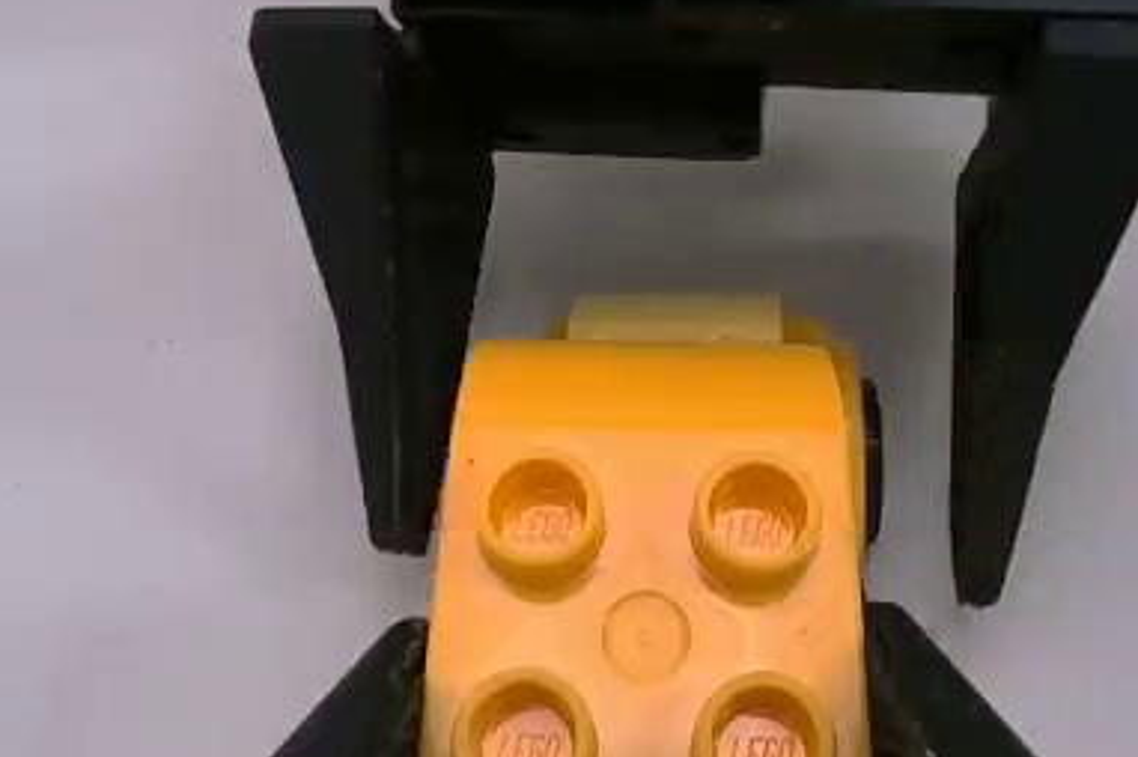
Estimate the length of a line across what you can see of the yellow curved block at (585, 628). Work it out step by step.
Actual span ≈ 3.1 cm
Edges: (433, 628), (859, 628)
Span in pixels = 859 - 433 = 426 px
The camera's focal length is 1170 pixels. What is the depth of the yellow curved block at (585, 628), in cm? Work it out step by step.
Depth = focal length · actual span / span in pixels = 1170 · 3.1 / 426 = 8.5 cm
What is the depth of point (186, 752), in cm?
17.6
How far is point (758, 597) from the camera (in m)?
0.086
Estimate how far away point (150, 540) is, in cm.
20.0
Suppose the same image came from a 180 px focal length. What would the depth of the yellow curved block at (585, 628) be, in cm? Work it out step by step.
Depth = focal length · actual span / span in pixels = 180 · 3.1 / 426 = 1.3 cm
